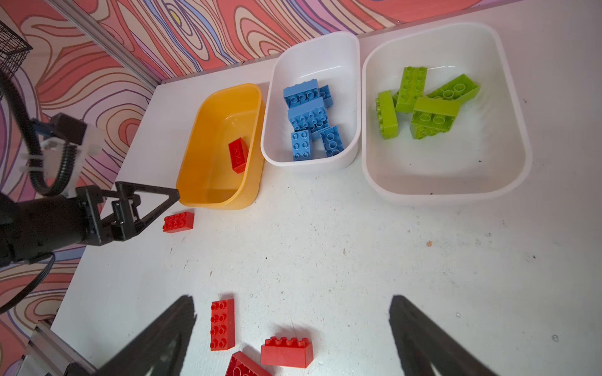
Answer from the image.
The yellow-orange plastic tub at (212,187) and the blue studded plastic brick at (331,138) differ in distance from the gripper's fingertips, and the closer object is the blue studded plastic brick.
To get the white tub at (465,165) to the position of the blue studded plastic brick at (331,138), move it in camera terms 16.7 cm left, 5.1 cm up and 8.1 cm forward.
